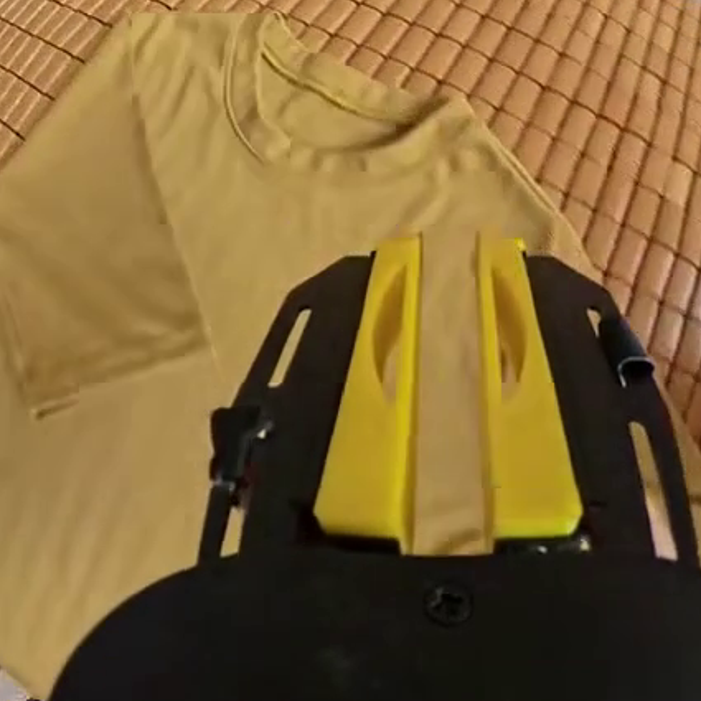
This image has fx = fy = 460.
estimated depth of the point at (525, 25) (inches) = 13
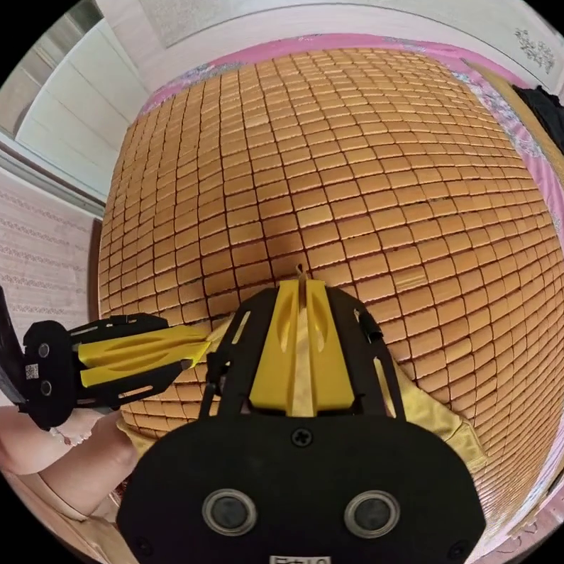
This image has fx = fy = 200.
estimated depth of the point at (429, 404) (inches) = 6
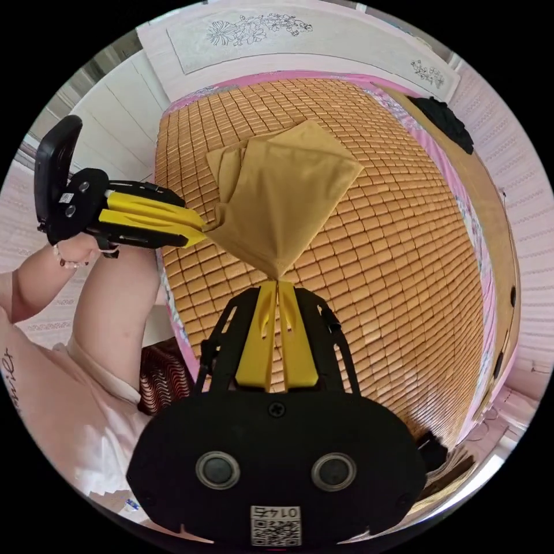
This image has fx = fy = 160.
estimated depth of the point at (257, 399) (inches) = 2
